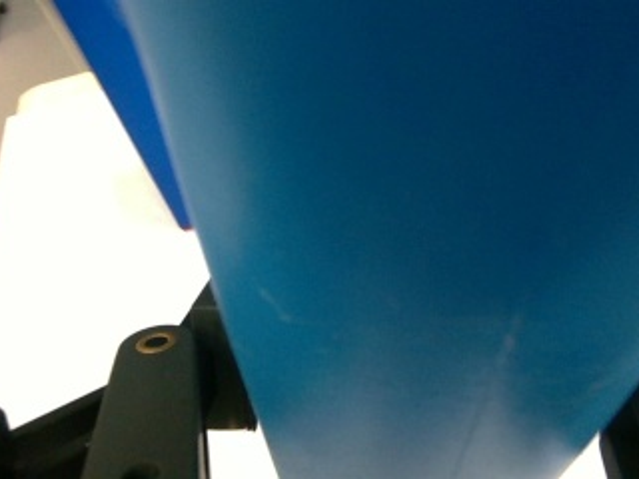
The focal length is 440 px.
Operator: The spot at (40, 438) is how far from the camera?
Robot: 7.0cm
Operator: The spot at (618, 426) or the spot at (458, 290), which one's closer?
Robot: the spot at (458, 290)
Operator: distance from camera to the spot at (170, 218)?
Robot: 32.9cm
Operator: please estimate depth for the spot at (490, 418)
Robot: 5.8cm
